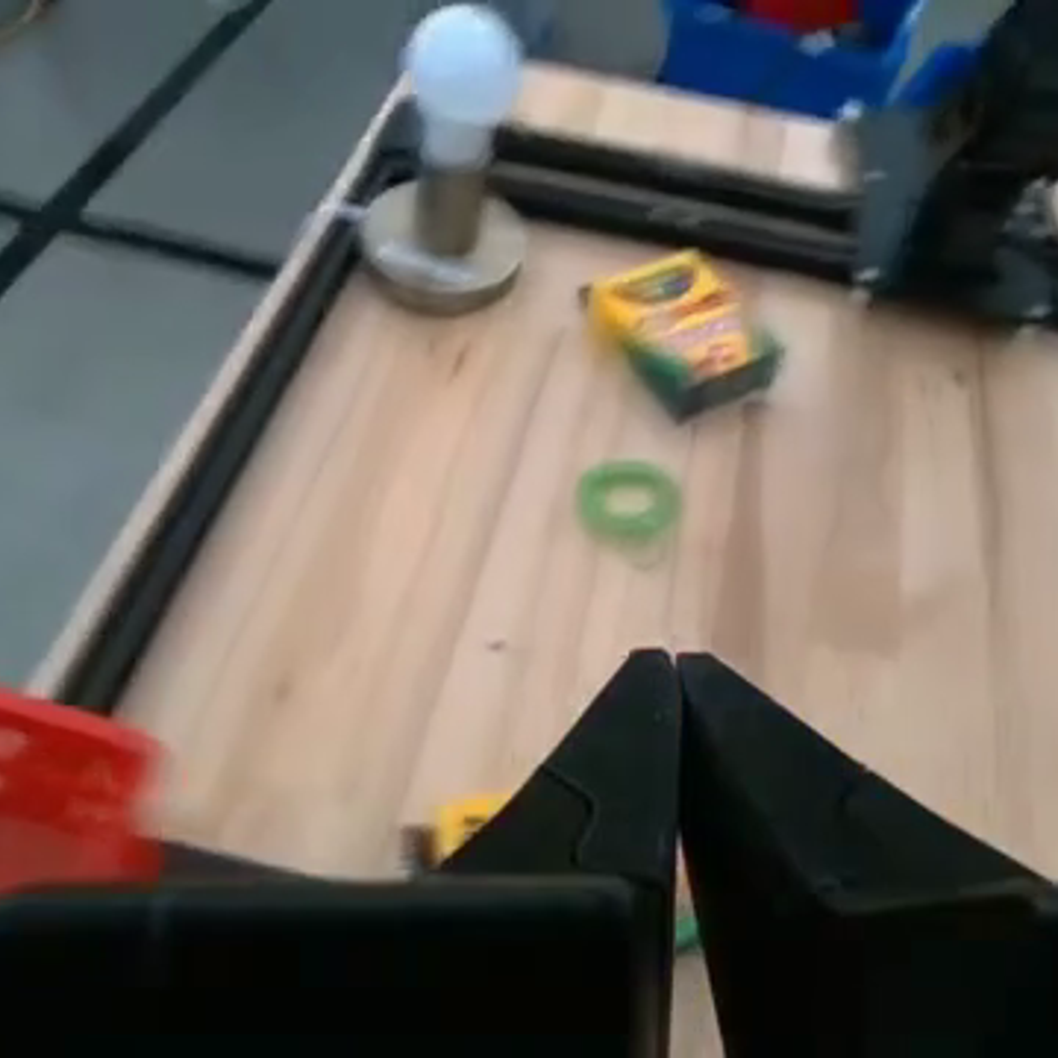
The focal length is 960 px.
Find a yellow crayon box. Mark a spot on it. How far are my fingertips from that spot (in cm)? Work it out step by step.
Where the fingertips would meet: pixel (678, 704), depth ≈ 11.0 cm
Yellow crayon box: pixel (703, 354), depth ≈ 52.7 cm
Forward = object depth − fingertip depth = 52.7 − 11.0 = 41.7 cm
Right of the fingertips ≈ 5.3 cm
Down from the fingertips ≈ -12.1 cm
Straight-line distance = √(forward² + right² + down²) = √(41.7² + 5.3² + (-12.1)²) = 43.7 cm
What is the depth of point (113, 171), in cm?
189.1
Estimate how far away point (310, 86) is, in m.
2.109
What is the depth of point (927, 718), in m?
0.444
